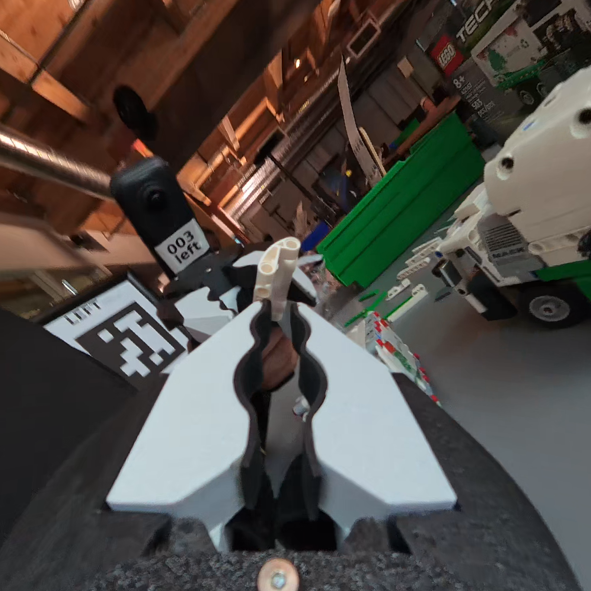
Distance from camera to the surface at (x=525, y=461): does it exceed 8 centimeters? -> yes
Find which of the surface at (x=236, y=325) and the surface at (x=78, y=136) lies farther from the camera. -> the surface at (x=78, y=136)
From the camera, how far is the surface at (x=565, y=535)? -> ~11.5 centimeters
The surface at (x=213, y=533) vs the surface at (x=313, y=376): is the first one farther from the camera? -> no
Checking: how far is the surface at (x=167, y=145) from my camera right now? -> ~440.4 centimeters
